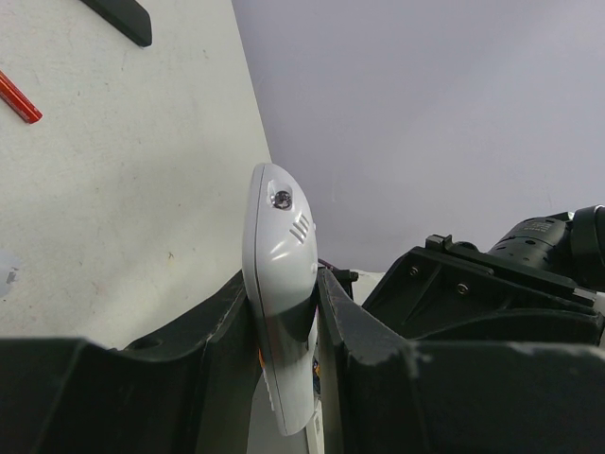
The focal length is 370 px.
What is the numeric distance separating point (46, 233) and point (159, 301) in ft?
0.420

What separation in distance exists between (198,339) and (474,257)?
0.184 metres

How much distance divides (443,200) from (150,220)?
1.937 feet

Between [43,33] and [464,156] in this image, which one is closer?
[43,33]

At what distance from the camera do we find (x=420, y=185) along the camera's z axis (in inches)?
29.54

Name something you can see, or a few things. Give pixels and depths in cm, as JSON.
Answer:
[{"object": "white remote", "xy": [279, 228], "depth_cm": 10.2}]

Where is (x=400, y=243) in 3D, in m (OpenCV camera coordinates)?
(0.217, 0.027, 0.808)

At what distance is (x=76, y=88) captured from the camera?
0.954ft

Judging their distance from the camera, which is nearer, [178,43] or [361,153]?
[178,43]

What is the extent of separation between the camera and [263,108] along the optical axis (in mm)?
751

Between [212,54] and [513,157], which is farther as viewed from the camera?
[513,157]

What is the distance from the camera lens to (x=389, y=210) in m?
0.782

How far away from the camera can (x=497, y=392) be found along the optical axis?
31mm

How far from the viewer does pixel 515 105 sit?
2.173 feet

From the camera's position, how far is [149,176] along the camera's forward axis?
0.366 meters

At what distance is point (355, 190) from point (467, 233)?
248 millimetres

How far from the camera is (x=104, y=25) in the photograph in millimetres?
333

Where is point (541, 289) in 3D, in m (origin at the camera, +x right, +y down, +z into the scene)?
(0.126, 0.031, 0.193)
